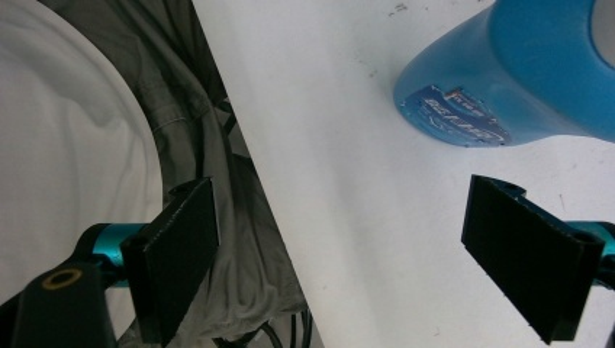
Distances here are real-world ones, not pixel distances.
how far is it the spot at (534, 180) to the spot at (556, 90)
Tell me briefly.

7.7 inches or so.

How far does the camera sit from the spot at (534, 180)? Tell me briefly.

10.5 inches from the camera.

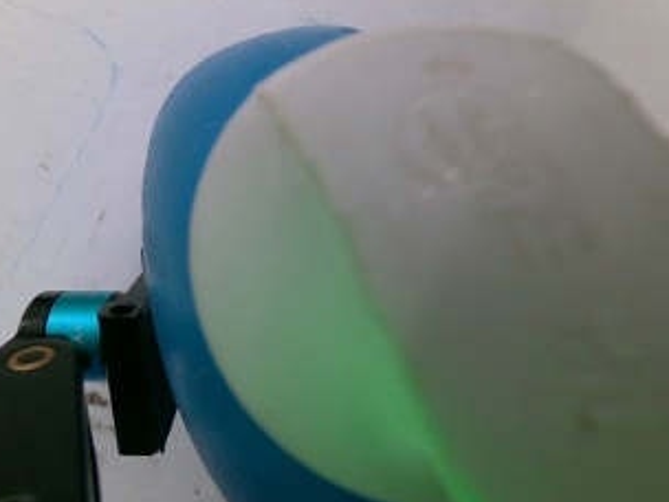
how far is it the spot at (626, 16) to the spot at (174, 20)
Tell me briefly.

9.5 inches or so.

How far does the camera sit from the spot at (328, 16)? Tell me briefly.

9.9 inches from the camera.

